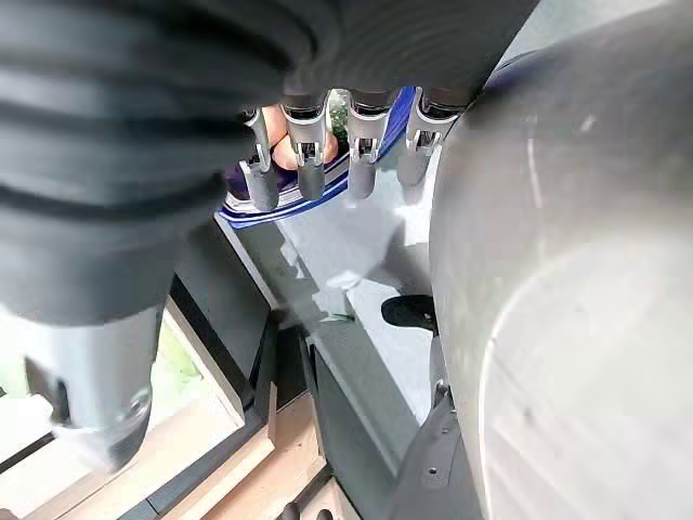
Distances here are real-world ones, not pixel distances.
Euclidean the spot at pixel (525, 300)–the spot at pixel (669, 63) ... 5.9 cm
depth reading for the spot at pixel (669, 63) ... 7.3 cm
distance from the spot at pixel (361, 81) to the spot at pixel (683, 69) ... 6.7 cm
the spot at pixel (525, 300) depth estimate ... 8.4 cm
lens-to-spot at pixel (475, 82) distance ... 8.6 cm
